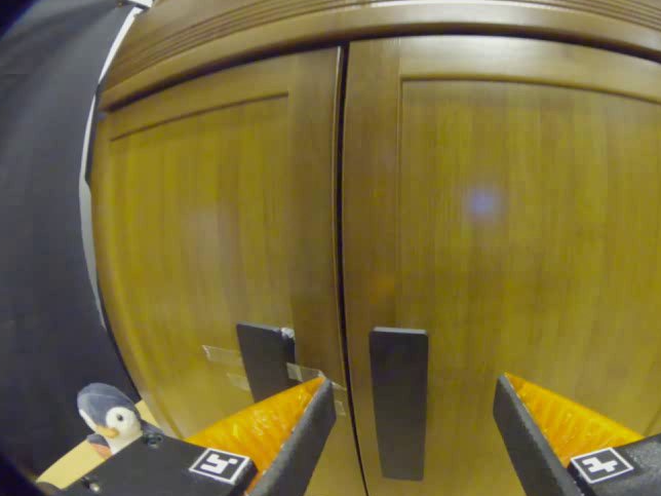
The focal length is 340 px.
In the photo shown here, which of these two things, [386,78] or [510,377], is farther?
[386,78]

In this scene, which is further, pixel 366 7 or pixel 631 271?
pixel 366 7

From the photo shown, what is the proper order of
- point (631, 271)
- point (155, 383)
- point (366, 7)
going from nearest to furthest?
point (631, 271) → point (366, 7) → point (155, 383)

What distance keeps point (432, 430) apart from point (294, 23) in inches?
13.30

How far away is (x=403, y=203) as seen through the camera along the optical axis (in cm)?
17.3

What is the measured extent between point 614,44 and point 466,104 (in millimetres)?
116

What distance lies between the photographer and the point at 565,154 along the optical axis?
0.437 feet

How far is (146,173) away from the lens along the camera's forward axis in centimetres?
23.9

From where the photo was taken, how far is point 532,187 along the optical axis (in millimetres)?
144

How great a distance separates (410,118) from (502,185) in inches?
2.57

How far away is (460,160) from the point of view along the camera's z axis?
0.157 m

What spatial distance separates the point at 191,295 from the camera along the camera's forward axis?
243 mm

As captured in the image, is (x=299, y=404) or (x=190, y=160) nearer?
(x=299, y=404)

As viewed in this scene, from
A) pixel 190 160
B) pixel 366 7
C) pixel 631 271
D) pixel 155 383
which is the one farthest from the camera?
pixel 155 383

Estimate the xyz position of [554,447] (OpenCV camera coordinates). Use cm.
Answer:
(6.8, 7.6, 7.0)

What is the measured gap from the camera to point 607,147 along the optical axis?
0.399 ft

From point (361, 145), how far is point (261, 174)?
0.068m

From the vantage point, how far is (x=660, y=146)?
0.344 feet

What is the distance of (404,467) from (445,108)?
25.6cm

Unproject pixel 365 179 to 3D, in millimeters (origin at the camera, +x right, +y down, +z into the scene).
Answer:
(19, -43, 178)

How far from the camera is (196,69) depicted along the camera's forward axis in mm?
205

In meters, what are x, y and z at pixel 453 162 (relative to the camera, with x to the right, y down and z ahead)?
(0.063, -0.052, 0.158)
